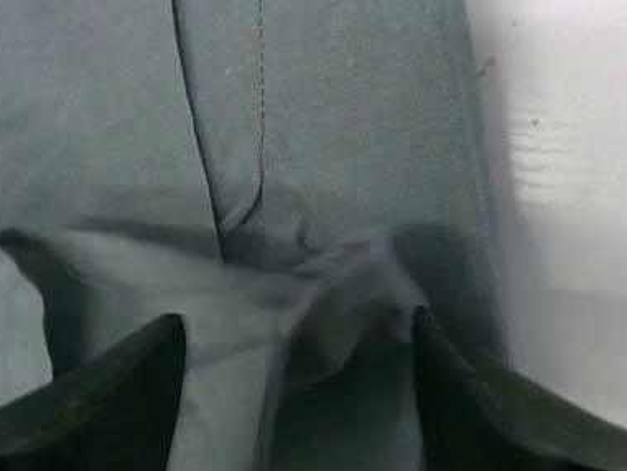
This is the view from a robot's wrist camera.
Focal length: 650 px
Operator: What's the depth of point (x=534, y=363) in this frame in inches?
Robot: I'd estimate 6.6 inches.
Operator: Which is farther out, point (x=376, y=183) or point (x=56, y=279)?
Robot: point (x=56, y=279)
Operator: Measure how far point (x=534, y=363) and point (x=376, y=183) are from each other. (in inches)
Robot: 2.5 inches or so.
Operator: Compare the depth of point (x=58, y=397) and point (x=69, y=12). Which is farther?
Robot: Looks like point (x=69, y=12).
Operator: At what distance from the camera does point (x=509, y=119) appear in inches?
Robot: Somewhere near 6.5 inches.
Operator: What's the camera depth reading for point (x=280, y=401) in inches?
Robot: 7.5 inches.
